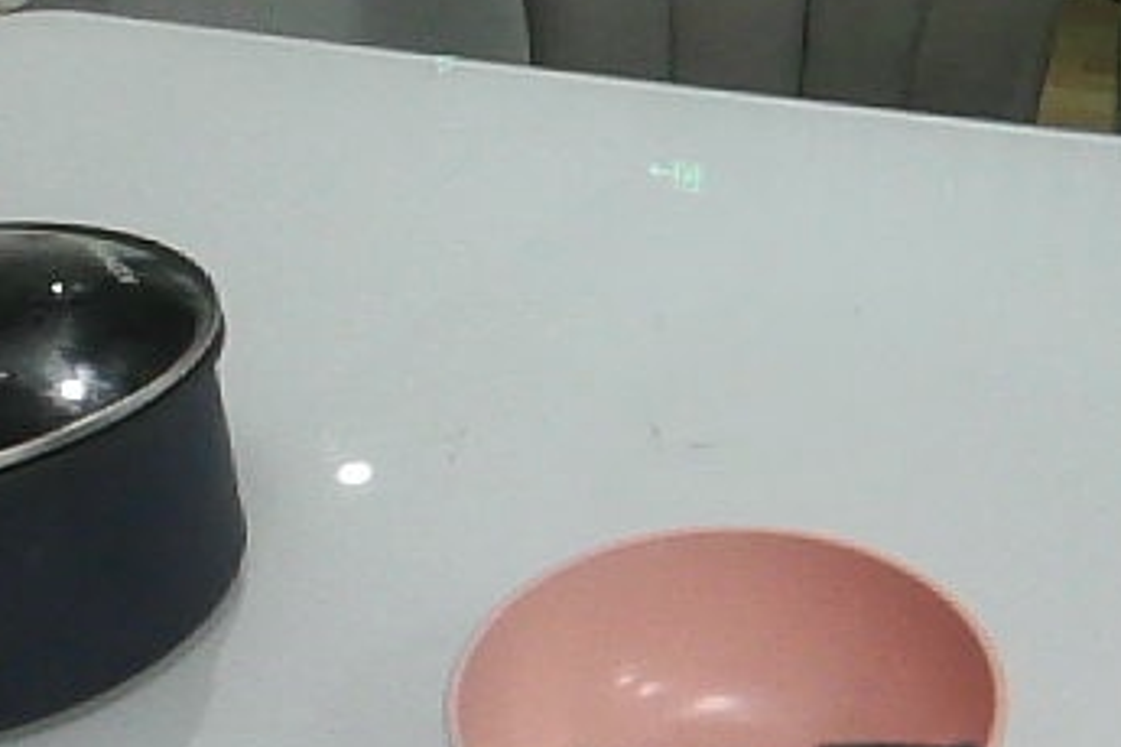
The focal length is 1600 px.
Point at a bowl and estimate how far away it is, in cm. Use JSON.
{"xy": [726, 673], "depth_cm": 44.1}
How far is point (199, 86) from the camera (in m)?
0.96
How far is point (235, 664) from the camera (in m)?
0.48
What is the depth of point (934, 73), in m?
1.32
